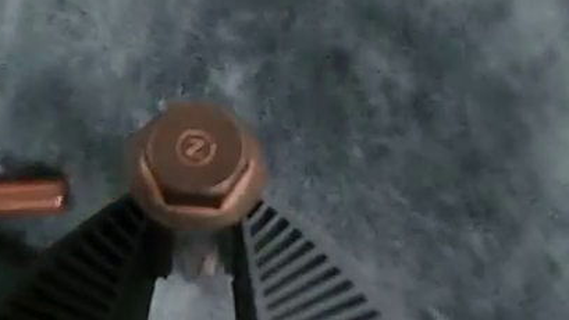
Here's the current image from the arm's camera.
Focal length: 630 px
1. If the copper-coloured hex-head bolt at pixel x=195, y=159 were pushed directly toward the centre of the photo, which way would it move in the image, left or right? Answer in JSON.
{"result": "right"}
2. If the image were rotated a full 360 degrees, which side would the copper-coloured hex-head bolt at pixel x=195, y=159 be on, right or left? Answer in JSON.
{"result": "left"}
